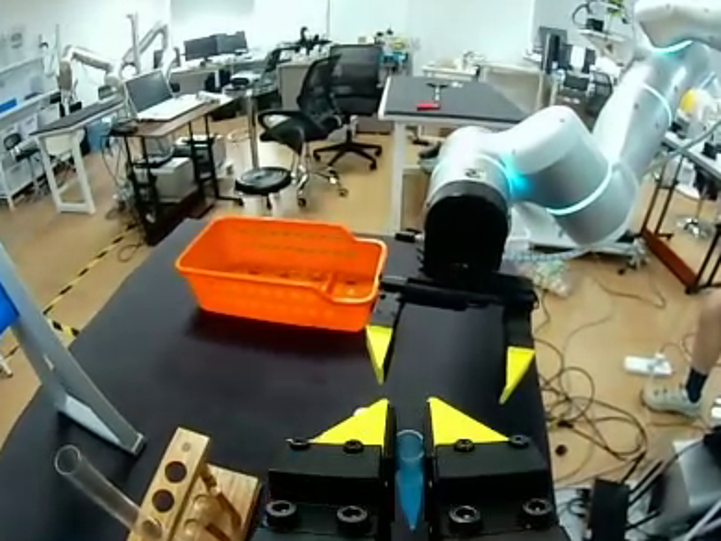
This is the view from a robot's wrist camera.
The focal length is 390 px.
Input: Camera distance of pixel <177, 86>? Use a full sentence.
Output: The distance from the camera to pixel <177, 86> is 4.558 m.
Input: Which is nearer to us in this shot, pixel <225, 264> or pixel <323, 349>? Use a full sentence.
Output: When pixel <225, 264> and pixel <323, 349> are compared by distance to the camera, the closer is pixel <323, 349>.
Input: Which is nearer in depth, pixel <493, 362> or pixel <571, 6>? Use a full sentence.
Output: Depth-wise, of pixel <493, 362> and pixel <571, 6>, the nearer is pixel <493, 362>.
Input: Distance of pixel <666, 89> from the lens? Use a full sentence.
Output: Seen from the camera, pixel <666, 89> lies at a depth of 0.405 m.
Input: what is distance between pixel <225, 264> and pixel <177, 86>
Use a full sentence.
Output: The real-world distance between pixel <225, 264> and pixel <177, 86> is approximately 5.191 m.
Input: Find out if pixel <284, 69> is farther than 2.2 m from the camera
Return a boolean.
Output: True
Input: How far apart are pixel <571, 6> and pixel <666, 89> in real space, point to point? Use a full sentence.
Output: From pixel <571, 6> to pixel <666, 89> it is 4.909 m.
